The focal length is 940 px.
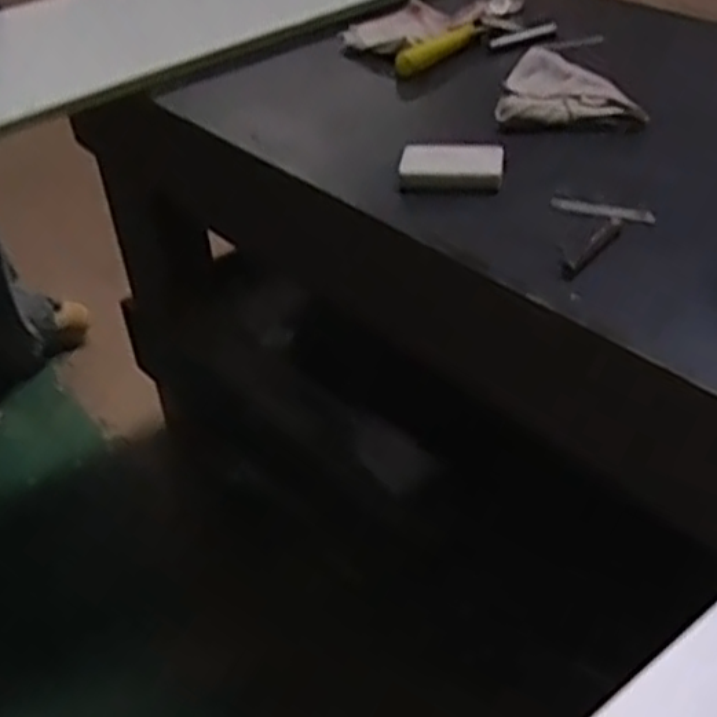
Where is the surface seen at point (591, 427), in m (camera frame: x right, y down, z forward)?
(0.207, 0.061, 0.833)

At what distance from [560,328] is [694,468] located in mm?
159

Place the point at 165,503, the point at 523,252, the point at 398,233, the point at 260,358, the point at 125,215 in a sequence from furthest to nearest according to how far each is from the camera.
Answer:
the point at 165,503
the point at 125,215
the point at 260,358
the point at 398,233
the point at 523,252

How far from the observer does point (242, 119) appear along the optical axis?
1.138 m

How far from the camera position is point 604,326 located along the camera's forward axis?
0.765m

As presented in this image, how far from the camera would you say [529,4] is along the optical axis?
1427 mm

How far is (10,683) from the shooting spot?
1.591m

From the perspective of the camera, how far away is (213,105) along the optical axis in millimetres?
1161

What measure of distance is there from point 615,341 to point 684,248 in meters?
0.209

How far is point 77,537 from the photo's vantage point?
1623 millimetres

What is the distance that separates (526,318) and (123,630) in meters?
1.069

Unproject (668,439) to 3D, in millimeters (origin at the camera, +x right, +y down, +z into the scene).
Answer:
(253, 66, 761)

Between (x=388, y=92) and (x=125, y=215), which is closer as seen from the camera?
(x=388, y=92)

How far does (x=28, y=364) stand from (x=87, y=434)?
343mm

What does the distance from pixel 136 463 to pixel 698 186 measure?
1267 mm

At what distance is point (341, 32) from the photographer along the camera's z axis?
4.430ft

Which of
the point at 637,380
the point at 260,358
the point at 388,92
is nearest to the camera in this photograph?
the point at 637,380

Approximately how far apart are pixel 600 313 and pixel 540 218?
0.543 feet

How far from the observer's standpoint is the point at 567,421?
2.828ft

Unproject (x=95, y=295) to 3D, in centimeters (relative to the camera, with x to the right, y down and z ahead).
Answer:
(-63.6, -15.1, 232.1)

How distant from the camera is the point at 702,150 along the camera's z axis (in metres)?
0.883

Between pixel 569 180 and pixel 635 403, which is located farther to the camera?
pixel 569 180

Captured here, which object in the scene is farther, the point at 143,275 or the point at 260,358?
the point at 143,275
